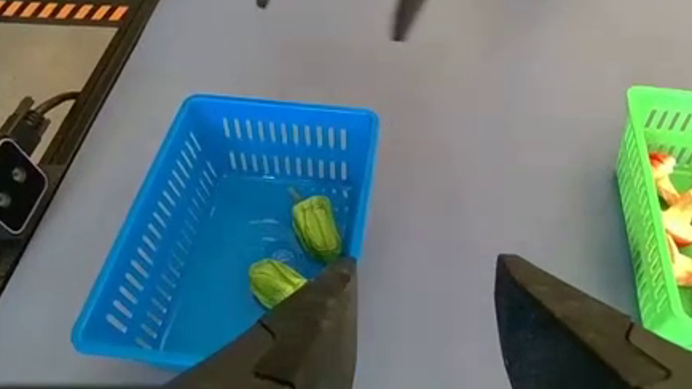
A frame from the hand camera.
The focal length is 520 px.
<question>From where this photo was taken, how far away is the blue basket at (x=225, y=236)? Answer in centimeters. Reply in plain English.</question>
<answer>Approximately 31.2 centimetres.</answer>
<question>The spot at (x=380, y=107) or the spot at (x=196, y=216), which one's closer? Reply in plain English.</question>
<answer>the spot at (x=196, y=216)</answer>
<question>Could you check if the spot at (x=109, y=228) is closer to the camera than 10 centimetres? True or false?</question>
<answer>false</answer>
<question>Camera distance of the spot at (x=530, y=123)? Answer in centimeters. Reply in plain English.</question>
<answer>36.0 centimetres.</answer>
<question>depth check: the spot at (x=399, y=381) vs the spot at (x=7, y=29), which is farther
Reply in plain English.</question>
<answer>That's the spot at (x=7, y=29).</answer>
<question>What distance is there between the blue basket at (x=225, y=236) and the spot at (x=7, y=29)? Answer in centimeters. Reply in plain English.</question>
<answer>Close to 201.6 centimetres.</answer>
